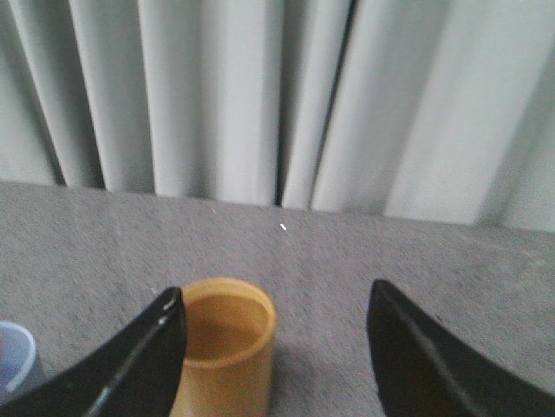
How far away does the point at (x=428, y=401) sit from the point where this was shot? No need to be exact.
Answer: Looks like 8 cm.
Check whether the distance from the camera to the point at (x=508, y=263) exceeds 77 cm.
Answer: no
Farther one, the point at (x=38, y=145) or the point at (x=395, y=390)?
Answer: My answer is the point at (x=38, y=145).
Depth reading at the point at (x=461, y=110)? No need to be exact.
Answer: The point at (x=461, y=110) sits about 55 cm away.
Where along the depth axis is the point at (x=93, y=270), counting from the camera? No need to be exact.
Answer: Close to 52 cm.
